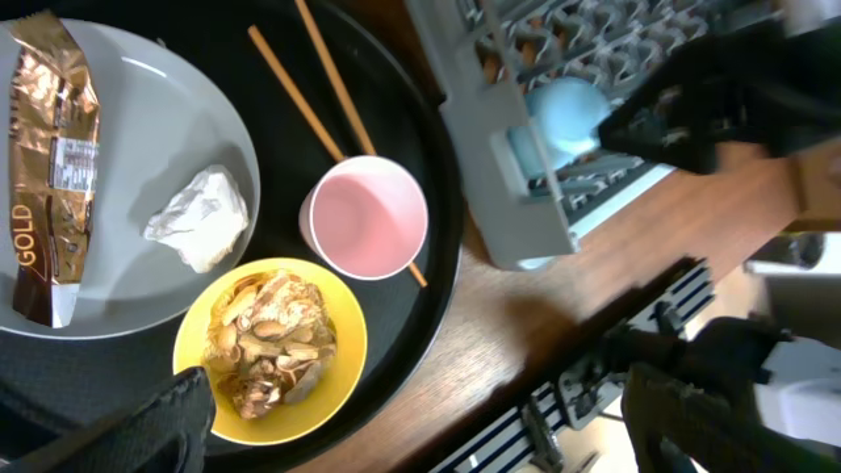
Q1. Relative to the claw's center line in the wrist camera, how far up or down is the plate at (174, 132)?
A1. 0.010 m up

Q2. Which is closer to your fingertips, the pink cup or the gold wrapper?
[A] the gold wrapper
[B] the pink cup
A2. B

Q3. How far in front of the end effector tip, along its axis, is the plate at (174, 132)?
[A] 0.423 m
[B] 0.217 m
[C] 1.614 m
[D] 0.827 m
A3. B

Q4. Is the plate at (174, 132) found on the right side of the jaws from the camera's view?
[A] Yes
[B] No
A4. B

